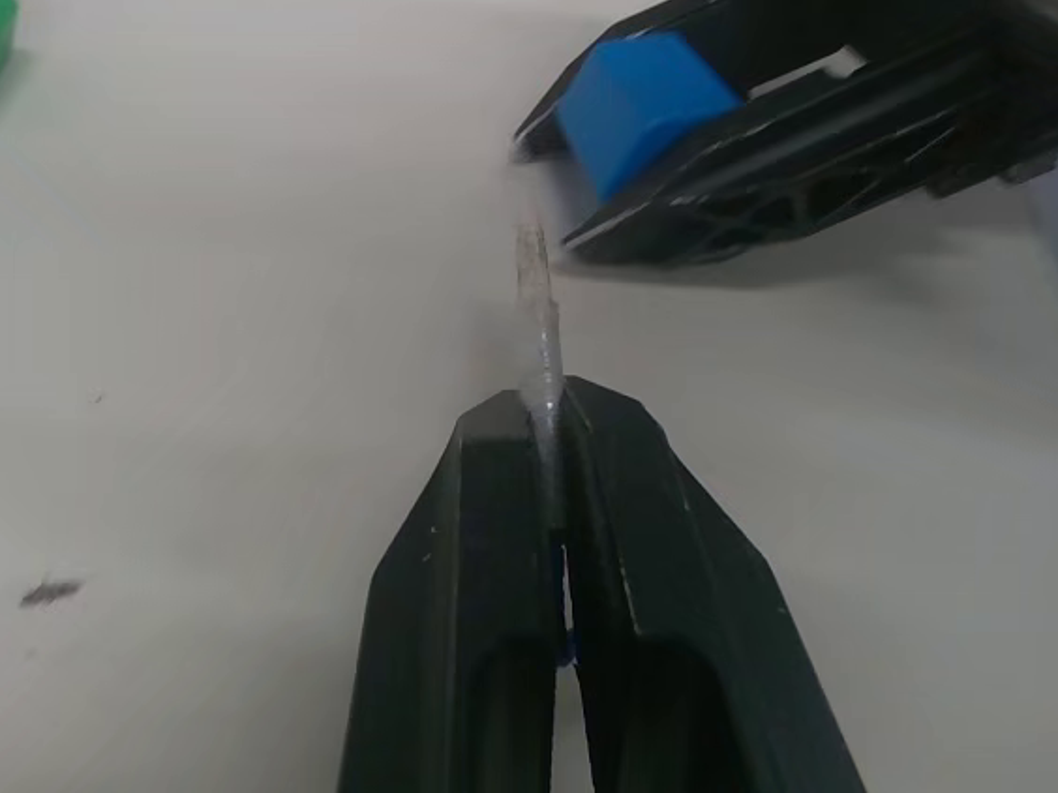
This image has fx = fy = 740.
estimated depth of the blue block at <640, 90> (meters) = 0.131
width of the blue block at <640, 90> in scene (meters) = 0.029
